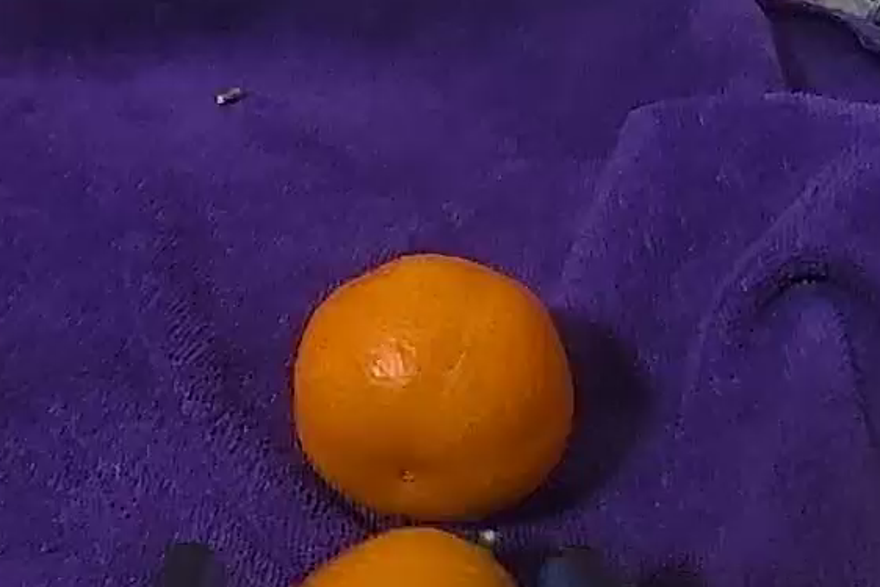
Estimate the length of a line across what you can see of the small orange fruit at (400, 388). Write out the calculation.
Physical span ≈ 4.1 cm
Opposite edges: (293, 388), (573, 388)
Span in the image = 573 − 293 = 280 px
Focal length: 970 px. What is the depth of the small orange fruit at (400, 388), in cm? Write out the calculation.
Distance = focal length × physical span ÷ span in the image = 970 × 4.1 ÷ 280 = 14.2 cm
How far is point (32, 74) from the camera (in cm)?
25.2
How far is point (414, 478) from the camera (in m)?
0.137
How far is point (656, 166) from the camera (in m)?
0.170
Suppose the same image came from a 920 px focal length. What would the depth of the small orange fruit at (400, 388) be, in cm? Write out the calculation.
Distance = focal length × physical span ÷ span in the image = 920 × 4.1 ÷ 280 = 13.5 cm
